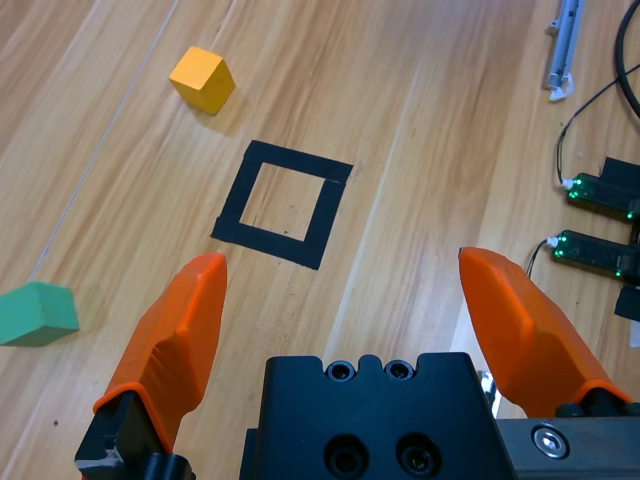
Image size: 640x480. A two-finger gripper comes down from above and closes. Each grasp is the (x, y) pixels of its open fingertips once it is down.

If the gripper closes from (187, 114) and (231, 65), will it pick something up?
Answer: Yes

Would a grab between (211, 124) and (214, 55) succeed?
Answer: Yes

